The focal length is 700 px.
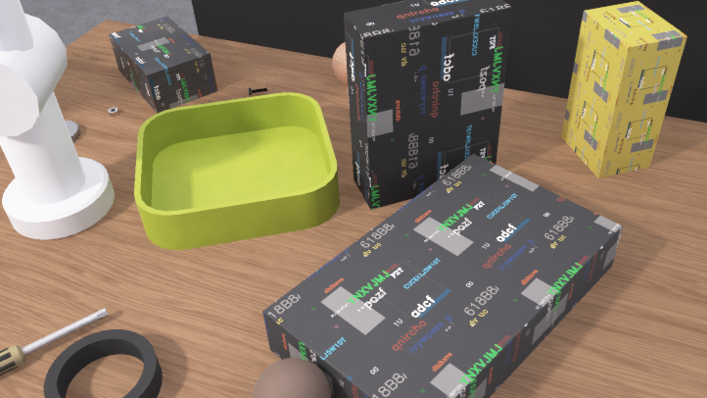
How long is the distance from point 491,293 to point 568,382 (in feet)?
0.345

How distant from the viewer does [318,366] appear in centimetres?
60.3

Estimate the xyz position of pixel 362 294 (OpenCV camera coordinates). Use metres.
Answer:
(0.009, 0.088, 0.641)

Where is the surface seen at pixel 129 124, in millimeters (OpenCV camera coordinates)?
(-311, -103, 980)

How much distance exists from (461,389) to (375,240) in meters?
0.187

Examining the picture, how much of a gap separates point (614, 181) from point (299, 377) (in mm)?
477

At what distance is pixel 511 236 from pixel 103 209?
0.470 metres

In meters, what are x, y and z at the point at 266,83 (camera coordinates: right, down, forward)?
(-0.129, -0.172, 1.047)

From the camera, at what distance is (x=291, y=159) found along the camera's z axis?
0.896 metres

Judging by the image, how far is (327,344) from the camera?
600 mm

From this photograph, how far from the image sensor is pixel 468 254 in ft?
2.210

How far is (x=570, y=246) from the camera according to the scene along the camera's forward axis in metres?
0.675

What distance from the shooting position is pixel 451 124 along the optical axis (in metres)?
0.779

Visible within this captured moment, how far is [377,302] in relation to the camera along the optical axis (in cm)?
63.3

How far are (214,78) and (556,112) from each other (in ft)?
1.600

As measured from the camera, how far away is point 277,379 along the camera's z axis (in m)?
0.566

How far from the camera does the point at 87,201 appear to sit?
802mm
